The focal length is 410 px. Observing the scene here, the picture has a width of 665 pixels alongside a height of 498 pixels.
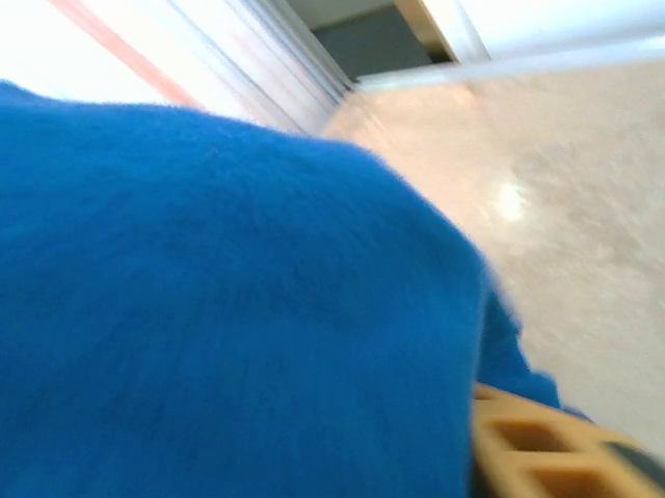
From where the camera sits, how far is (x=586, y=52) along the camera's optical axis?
498 millimetres

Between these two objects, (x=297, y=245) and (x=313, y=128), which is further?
(x=313, y=128)

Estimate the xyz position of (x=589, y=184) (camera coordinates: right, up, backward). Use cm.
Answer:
(26.1, 6.3, -40.7)

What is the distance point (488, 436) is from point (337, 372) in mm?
30

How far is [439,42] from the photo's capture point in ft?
2.40

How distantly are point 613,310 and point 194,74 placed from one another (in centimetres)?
72.3

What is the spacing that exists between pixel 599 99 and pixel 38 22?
2.495 ft

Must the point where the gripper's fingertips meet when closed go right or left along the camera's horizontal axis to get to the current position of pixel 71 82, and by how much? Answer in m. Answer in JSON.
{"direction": "left", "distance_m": 0.407}

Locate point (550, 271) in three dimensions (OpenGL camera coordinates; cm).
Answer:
(21.1, -2.4, -39.0)

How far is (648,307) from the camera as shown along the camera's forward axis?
1.061 ft

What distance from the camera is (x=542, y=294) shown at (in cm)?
38.3

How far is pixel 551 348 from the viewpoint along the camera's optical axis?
0.35 meters

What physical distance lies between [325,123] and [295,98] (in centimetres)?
9.2

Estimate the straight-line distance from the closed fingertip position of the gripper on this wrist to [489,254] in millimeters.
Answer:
389

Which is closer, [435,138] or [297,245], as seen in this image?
[297,245]

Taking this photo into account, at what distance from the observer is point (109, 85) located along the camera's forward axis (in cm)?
66.7

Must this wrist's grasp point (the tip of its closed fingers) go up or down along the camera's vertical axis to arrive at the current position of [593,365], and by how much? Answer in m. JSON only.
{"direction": "down", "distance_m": 0.063}

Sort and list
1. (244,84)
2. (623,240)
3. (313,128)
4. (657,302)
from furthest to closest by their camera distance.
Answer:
(313,128) → (244,84) → (623,240) → (657,302)

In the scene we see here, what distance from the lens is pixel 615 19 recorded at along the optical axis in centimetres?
51.9

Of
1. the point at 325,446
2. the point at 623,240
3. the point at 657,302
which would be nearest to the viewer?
the point at 325,446

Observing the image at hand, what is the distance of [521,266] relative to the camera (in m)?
0.41

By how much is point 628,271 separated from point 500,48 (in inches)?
18.68

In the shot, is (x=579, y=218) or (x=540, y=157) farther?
(x=540, y=157)

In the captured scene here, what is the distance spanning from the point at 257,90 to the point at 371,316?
0.82 m

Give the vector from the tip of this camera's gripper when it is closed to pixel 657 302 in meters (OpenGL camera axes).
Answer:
(0.259, -0.011, -0.228)

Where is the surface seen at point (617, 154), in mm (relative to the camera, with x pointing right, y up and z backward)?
(287, 92, -405)

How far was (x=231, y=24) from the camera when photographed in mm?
747
